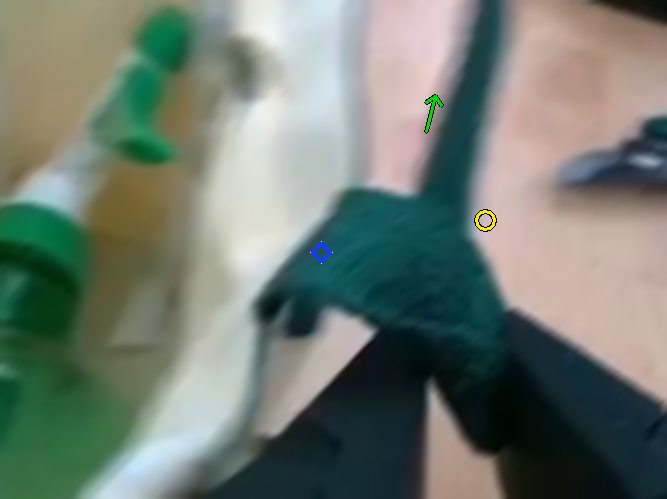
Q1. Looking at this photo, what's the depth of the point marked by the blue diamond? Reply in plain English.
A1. The distance between the lens and the point marked by the blue diamond is 9.5 centimeters.

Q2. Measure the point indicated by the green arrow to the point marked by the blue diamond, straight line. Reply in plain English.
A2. Between the point indicated by the green arrow and the point marked by the blue diamond, the distance is 30.0 centimeters.

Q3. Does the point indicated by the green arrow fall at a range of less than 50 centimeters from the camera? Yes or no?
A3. yes

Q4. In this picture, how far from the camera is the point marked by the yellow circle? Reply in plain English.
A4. Measured from the camera, the point marked by the yellow circle is 32.6 centimeters away.

